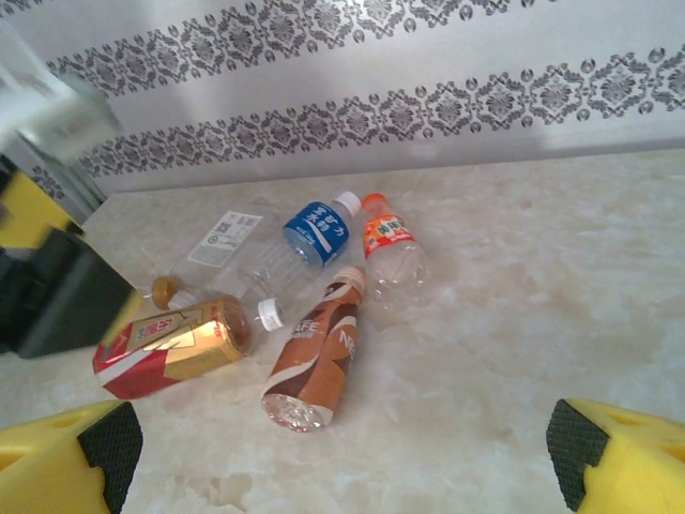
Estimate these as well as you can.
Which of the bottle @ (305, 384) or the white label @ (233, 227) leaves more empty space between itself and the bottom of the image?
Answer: The white label
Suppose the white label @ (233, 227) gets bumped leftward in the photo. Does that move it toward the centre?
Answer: No
